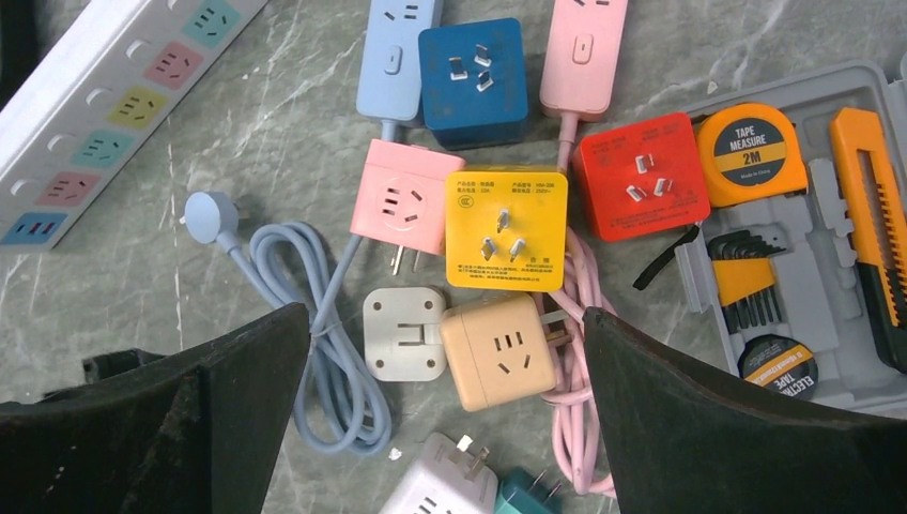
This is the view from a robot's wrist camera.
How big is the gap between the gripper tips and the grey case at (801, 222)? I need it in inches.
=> 9.9 inches
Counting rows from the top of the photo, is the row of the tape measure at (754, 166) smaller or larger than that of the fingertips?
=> Smaller
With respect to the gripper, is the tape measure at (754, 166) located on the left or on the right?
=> Right
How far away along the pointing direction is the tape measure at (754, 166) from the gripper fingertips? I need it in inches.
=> 5.3 inches
